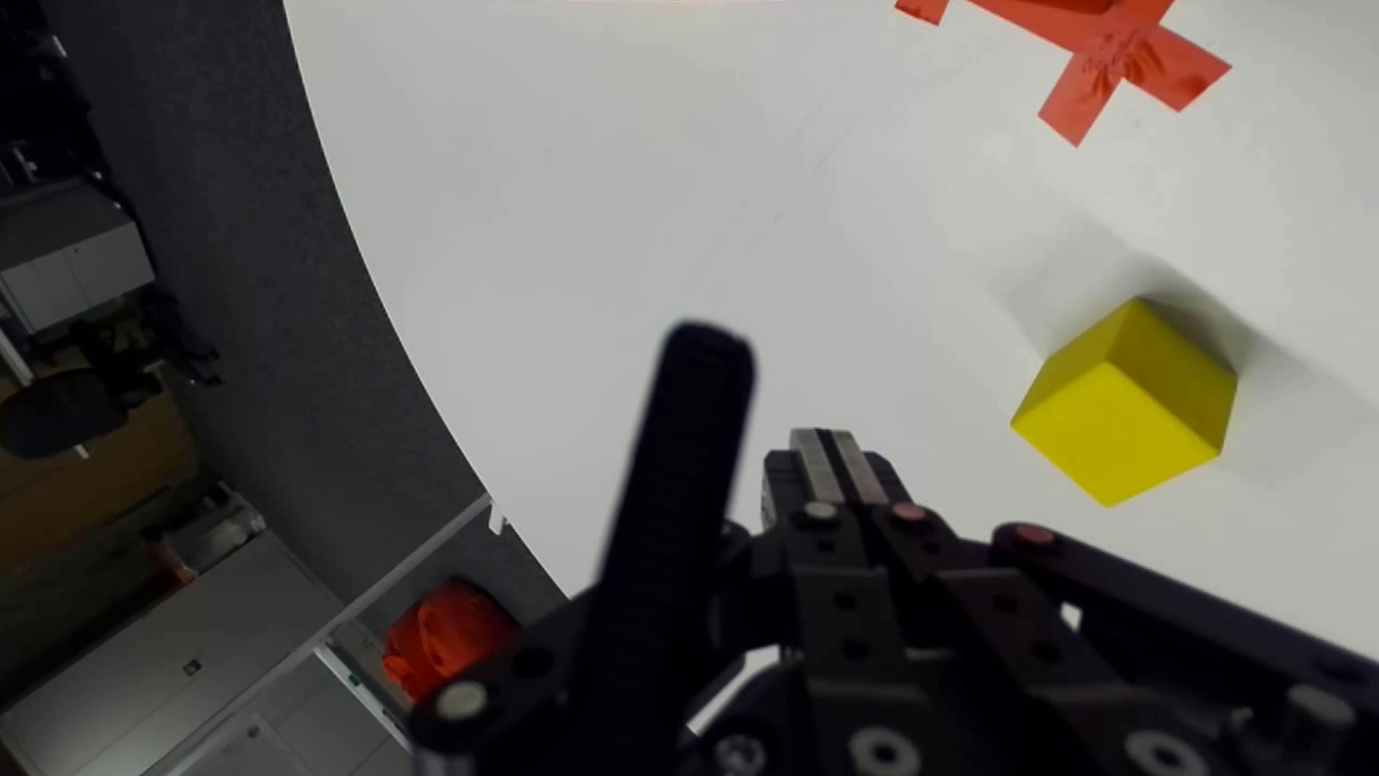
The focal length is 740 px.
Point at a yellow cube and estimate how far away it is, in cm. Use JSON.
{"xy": [1123, 413], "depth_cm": 26.1}
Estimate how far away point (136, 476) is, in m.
4.844
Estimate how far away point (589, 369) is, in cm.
53.7
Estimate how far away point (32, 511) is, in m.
4.424
